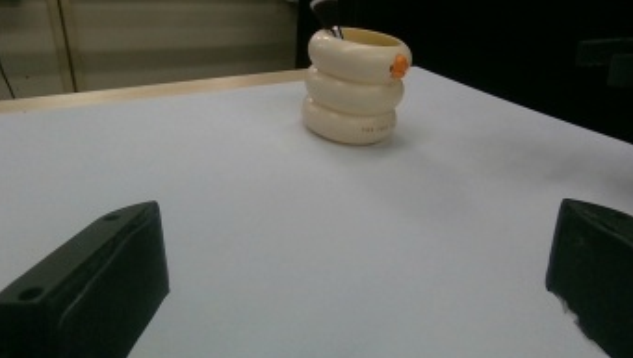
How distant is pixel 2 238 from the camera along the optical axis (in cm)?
23.2

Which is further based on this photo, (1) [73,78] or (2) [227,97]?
(1) [73,78]

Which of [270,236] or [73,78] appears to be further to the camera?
[73,78]

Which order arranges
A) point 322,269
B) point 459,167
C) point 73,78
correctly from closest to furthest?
1. point 322,269
2. point 459,167
3. point 73,78

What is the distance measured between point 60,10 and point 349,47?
132.4 cm

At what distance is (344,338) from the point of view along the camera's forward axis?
0.670 feet

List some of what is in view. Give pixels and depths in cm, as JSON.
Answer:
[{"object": "holder", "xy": [353, 88], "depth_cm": 37.5}]

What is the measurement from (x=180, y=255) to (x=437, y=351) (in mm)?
155

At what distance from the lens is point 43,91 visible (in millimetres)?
1352

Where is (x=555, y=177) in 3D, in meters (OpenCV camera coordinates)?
(0.246, -0.002, 0.413)

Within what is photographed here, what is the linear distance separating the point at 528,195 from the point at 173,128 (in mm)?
339

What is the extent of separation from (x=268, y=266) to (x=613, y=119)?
2.702ft

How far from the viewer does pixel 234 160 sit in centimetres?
34.9

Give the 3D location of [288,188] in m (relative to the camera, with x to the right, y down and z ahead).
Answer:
(-0.022, 0.008, 0.323)

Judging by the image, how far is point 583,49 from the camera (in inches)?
15.28

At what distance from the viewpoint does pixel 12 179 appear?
0.28m

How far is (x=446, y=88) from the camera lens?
25.60 inches

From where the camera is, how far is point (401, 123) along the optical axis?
1.590 ft
